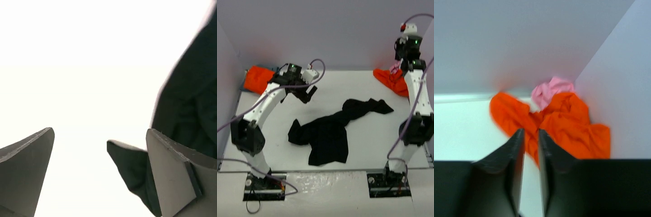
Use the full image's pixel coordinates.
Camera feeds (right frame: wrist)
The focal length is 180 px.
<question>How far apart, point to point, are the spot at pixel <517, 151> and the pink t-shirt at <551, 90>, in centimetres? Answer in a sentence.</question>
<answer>The straight-line distance between the spot at pixel <517, 151> and the pink t-shirt at <551, 90> is 42.5 centimetres.</answer>
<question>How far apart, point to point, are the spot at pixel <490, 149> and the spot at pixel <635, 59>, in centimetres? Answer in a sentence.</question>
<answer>The straight-line distance between the spot at pixel <490, 149> and the spot at pixel <635, 59> is 38.3 centimetres.</answer>
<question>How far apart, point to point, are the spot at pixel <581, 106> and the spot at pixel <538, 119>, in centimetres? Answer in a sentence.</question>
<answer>The straight-line distance between the spot at pixel <581, 106> and the spot at pixel <538, 119> is 11.9 centimetres.</answer>
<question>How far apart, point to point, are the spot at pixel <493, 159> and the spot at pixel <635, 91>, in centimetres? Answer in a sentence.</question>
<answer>The straight-line distance between the spot at pixel <493, 159> and the spot at pixel <635, 91> is 33.1 centimetres.</answer>
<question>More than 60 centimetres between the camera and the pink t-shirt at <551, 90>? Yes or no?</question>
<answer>no</answer>
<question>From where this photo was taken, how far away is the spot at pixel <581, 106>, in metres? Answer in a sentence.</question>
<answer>The spot at pixel <581, 106> lies at roughly 0.484 metres from the camera.</answer>
